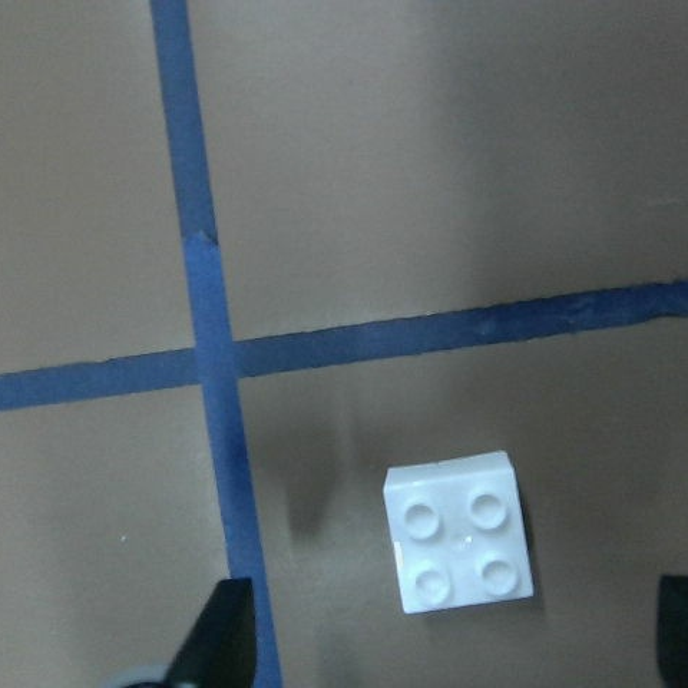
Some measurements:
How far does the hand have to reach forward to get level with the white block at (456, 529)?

about 9 mm

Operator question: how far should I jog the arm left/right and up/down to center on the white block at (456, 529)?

left 0 mm, up 10 mm

